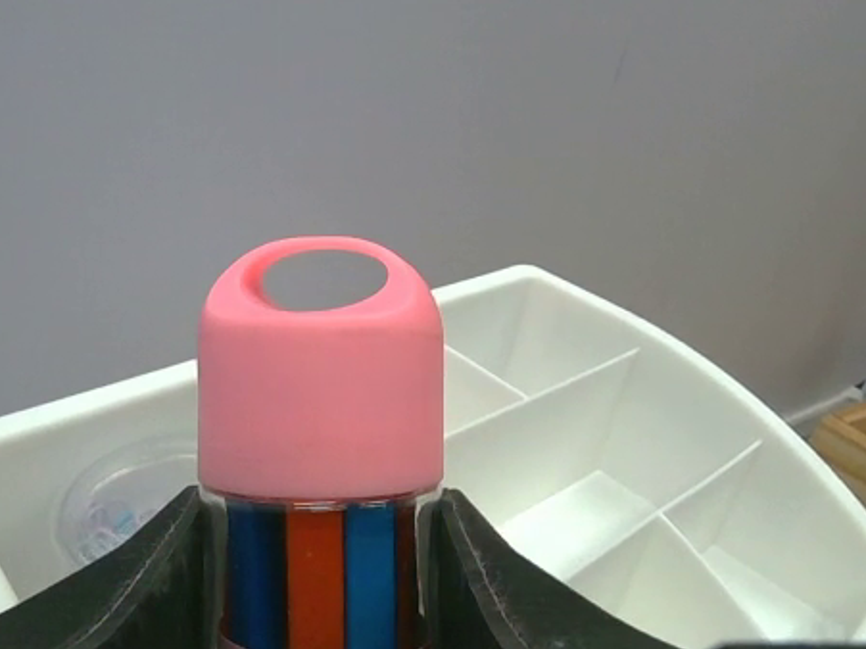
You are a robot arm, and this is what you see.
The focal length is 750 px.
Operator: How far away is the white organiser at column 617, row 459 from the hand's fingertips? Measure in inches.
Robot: 6.7
